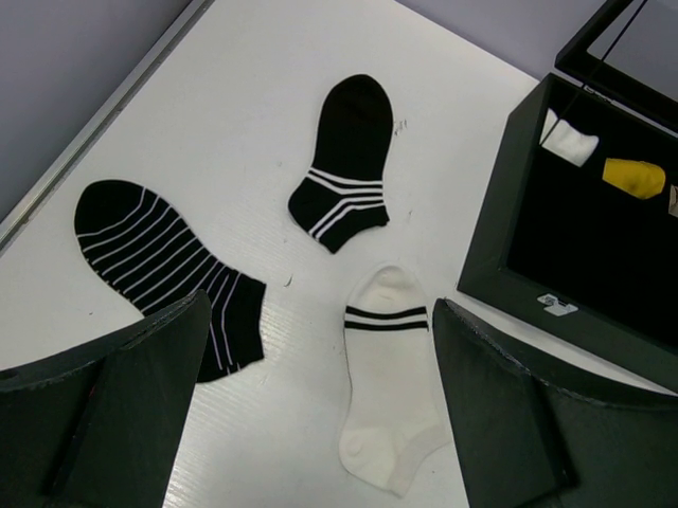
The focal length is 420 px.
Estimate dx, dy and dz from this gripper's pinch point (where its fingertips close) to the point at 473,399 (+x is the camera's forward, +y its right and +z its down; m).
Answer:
(-0.042, 0.041, 0.020)

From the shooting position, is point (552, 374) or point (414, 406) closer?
point (552, 374)

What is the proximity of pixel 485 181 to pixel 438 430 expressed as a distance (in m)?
0.268

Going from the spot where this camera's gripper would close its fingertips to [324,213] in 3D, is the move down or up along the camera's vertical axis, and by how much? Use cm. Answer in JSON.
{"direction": "up", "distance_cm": 6.0}

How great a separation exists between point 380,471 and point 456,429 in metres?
0.259

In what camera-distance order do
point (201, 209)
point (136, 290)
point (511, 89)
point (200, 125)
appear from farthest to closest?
1. point (511, 89)
2. point (200, 125)
3. point (201, 209)
4. point (136, 290)

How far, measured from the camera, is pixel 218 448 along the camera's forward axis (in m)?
0.330

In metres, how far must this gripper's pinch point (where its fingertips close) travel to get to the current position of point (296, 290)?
0.235

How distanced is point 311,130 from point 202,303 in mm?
329

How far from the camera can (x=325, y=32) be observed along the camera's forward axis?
0.480 meters

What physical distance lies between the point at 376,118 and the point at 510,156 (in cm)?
14.7

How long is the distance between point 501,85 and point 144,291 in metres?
0.470

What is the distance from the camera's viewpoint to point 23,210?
36.6cm

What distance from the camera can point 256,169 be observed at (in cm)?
41.0

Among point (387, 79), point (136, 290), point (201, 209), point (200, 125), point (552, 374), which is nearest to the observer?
point (552, 374)

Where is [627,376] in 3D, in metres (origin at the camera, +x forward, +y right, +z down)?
(0.420, 0.298, 0.123)

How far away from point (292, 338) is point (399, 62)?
34.5 cm

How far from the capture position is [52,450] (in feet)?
0.225

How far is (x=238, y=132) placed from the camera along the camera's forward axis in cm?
41.8

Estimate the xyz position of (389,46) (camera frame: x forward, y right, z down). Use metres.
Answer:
(0.493, 0.062, -0.253)

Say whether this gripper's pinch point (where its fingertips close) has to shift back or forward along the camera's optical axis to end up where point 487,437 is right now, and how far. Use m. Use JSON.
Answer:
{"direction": "back", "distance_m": 0.053}

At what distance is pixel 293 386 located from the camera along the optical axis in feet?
1.167

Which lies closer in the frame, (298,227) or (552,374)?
(552,374)

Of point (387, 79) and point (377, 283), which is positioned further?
point (387, 79)

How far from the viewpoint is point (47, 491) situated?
7.1 centimetres

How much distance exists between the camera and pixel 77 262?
350 mm

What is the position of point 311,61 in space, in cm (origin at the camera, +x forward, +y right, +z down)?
(46.3, -2.9, -21.9)
